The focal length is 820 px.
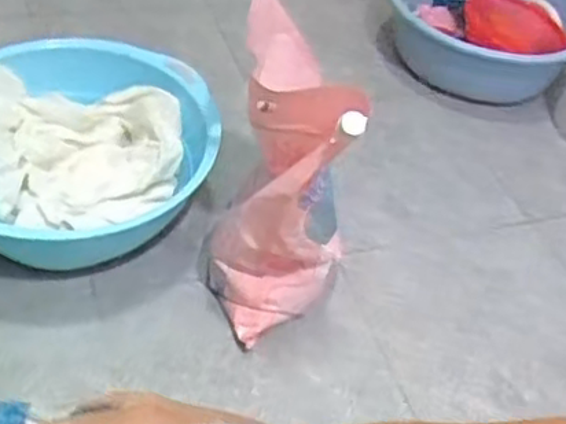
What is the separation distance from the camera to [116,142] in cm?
103.6

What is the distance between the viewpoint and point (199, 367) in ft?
2.976

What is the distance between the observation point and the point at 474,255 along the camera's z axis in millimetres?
1089

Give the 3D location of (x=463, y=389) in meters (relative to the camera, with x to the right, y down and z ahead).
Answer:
(0.207, 0.202, 0.944)

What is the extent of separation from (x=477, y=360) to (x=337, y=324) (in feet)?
0.555

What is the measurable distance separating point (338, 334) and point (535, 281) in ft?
0.940

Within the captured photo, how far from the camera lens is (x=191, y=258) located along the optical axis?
0.999 m

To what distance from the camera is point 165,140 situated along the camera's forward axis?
1.006m

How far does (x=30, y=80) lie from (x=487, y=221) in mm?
653

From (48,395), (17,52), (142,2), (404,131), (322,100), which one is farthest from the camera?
(142,2)

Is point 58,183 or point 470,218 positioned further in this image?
point 470,218

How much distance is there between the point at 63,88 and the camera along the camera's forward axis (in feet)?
3.603

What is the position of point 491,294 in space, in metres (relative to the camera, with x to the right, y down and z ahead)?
(0.264, 0.104, 1.043)

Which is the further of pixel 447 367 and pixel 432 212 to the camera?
pixel 432 212

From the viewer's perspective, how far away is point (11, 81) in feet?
3.286

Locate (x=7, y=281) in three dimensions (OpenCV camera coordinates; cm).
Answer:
(-31.7, 8.0, 94.5)

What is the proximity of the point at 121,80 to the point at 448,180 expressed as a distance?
48.8 cm

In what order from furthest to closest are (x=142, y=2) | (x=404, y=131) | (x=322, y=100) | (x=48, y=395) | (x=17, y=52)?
(x=142, y=2)
(x=404, y=131)
(x=17, y=52)
(x=48, y=395)
(x=322, y=100)

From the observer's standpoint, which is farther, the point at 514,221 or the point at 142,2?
the point at 142,2

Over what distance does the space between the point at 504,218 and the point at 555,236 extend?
73mm

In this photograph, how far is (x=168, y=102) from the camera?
1029 millimetres

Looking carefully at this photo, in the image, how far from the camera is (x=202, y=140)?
0.999 metres

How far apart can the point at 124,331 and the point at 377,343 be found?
29.3cm
